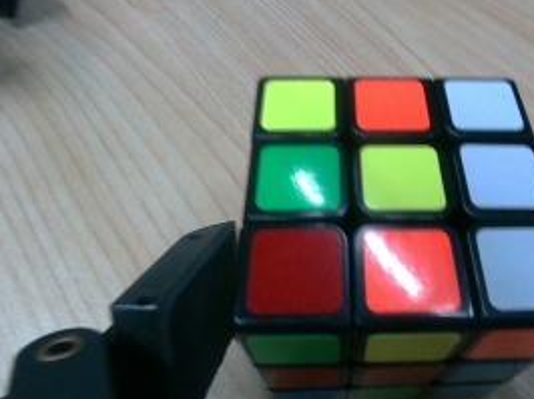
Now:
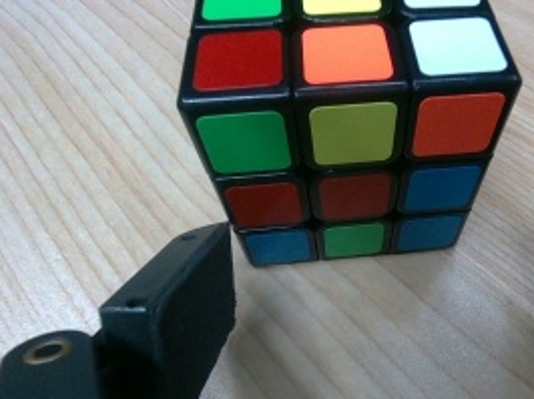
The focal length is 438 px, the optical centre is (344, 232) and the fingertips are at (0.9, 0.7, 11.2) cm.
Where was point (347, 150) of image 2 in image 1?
[400, 355]
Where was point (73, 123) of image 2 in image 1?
[97, 214]
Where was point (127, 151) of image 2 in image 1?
[150, 253]
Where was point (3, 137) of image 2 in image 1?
[24, 224]
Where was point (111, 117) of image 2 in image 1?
[137, 211]
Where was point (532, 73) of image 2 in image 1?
out of view
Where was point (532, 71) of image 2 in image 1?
out of view
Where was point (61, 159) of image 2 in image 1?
[81, 256]
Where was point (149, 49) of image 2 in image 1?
[180, 133]
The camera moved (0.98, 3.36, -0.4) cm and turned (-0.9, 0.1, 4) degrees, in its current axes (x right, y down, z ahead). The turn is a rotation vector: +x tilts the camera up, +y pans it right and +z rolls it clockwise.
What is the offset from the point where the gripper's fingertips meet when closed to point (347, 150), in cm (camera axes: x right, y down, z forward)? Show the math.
Same point in image 1: (400, 355)
Lens distortion: small
Without the rotation = (400, 355) rotated by (0.9, -0.1, -4) degrees = (407, 343)
Disparity in y = 343 - 150 = 193 px
Pixels from centre = 343 - 232 = 111 px
Depth = (focal length * move down - pixels from centre * move ahead) / disparity = (438 * 3.36 - 111 * (-0.4)) / 193 = (1471.68 - (-44.4)) / 193 = 1516.08 / 193 = 7.9 cm
Right of the camera = (x - centre x) * depth / focal length = (347 - 344) * 7.9 / 438 = 0.1 cm
Down from the camera = (y - centre y) * depth / focal length = (150 - 232) * 7.9 / 438 = -1.5 cm
From the fingertips = (right, down, depth) - fingertips = (0.1, -1.5, 7.9) - (0.9, 0.7, 11.2) = (-0.8, -2.2, -3.3) cm
Would closing now pinch that exact spot? no
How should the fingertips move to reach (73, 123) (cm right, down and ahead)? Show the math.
Same point in image 1: (97, 214)
Lens distortion: small
Without the rotation = (97, 214) rotated by (0.9, -0.1, -4) degrees = (95, 224)
Disparity in y = 224 - 123 = 101 px
Pixels from centre = 224 - 232 = -8 px
Depth = (focal length * move down - pixels from centre * move ahead) / disparity = (438 * 3.36 - (-8) * (-0.4)) / 101 = (1471.68 - 3.2) / 101 = 1468.48 / 101 = 14.5 cm
Right of the camera = (x - centre x) * depth / focal length = (73 - 344) * 14.5 / 438 = -9.0 cm
Down from the camera = (y - centre y) * depth / focal length = (123 - 232) * 14.5 / 438 = -3.6 cm
From the fingertips = (right, down, depth) - fingertips = (-9.0, -3.6, 14.5) - (0.9, 0.7, 11.2) = (-9.9, -4.3, 3.3) cm
Would closing now pinch that exact spot? no
